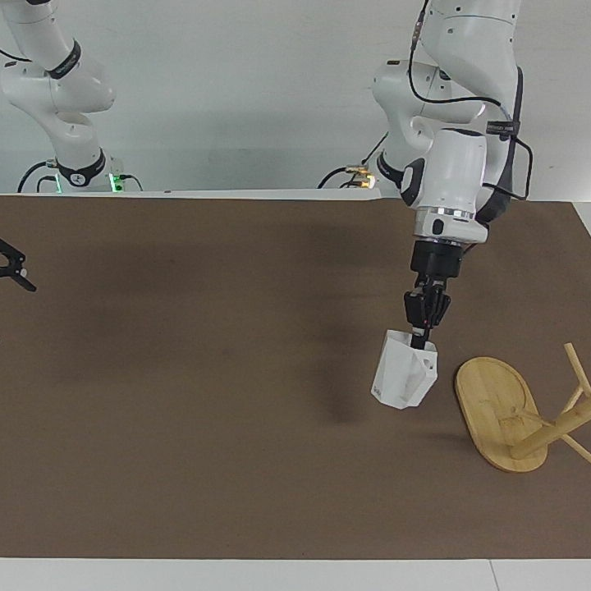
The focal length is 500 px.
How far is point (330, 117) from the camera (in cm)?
177.9
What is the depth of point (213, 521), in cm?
81.3
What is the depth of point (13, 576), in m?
0.764
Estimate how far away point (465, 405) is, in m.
0.926
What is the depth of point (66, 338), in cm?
100.8
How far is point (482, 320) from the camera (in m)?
1.047
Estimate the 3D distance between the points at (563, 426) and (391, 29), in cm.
127.7
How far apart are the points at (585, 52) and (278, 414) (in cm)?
159.6
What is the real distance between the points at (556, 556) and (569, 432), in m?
0.217
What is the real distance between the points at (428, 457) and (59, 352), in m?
0.711
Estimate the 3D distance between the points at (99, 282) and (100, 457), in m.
0.382
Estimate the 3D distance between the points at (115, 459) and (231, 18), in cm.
128.3
